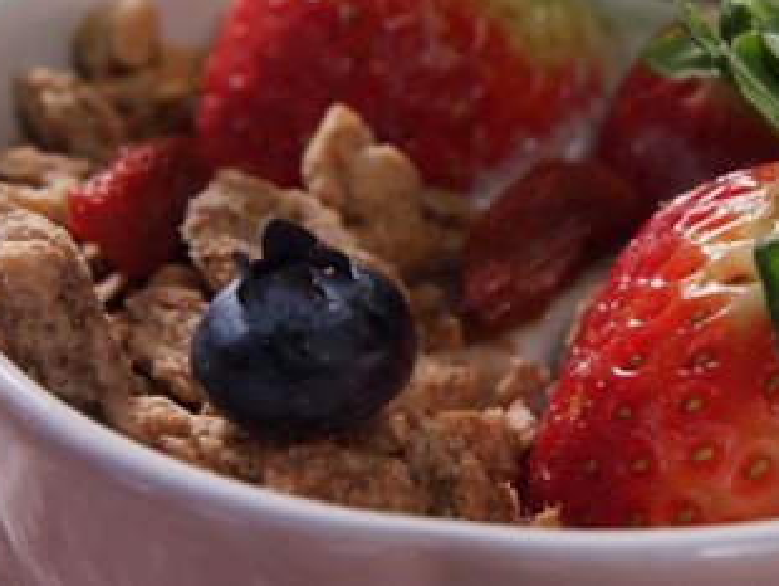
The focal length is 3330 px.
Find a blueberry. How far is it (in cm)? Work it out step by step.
Position in the image: (302, 340)
Opposite edges: (192, 363), (413, 318)
Apparent size = √((413 − 192)² + (363 − 318)²) = 226 px
Physical size ≈ 1.7 cm
Distance from the camera = focal length × physical size ÷ apparent size = 3330 × 1.7 ÷ 226 = 25.0 cm
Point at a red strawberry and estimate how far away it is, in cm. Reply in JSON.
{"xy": [719, 386], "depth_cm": 24.9}
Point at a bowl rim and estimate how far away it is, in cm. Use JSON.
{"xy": [353, 524], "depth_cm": 23.5}
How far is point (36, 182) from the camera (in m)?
0.294
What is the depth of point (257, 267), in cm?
25.2
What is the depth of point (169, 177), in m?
0.292
